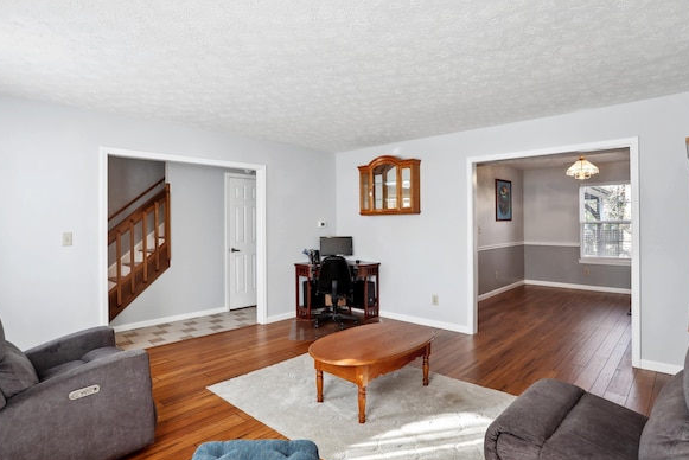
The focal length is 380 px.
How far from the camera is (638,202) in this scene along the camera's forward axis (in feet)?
11.2

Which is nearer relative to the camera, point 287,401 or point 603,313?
point 287,401

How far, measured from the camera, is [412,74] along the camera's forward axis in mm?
2762

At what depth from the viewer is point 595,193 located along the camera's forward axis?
7.23 m

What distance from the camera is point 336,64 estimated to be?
257cm

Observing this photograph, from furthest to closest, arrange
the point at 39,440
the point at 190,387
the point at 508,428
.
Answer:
the point at 190,387 > the point at 39,440 > the point at 508,428

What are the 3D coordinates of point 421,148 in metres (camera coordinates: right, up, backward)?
(0.99, 1.05, -4.92)

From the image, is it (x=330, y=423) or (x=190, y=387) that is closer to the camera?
(x=330, y=423)

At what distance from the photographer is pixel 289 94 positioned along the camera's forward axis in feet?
10.4

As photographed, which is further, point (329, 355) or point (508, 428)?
point (329, 355)

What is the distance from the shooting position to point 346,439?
2.30 m

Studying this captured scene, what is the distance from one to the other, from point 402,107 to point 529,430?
2838mm

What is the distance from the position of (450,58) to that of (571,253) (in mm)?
6413

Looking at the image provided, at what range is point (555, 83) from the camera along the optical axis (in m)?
2.96

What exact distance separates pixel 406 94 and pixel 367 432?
101 inches

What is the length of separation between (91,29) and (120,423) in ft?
7.01

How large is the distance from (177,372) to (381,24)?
125 inches

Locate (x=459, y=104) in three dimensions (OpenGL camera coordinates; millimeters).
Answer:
(1052, 1143, -3499)

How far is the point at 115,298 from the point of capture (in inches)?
185

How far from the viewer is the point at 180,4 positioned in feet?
6.05

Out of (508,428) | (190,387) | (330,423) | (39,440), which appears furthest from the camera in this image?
(190,387)

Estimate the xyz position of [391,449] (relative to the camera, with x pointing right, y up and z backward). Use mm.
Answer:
(274, -1273, -2197)

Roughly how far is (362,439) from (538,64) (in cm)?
270
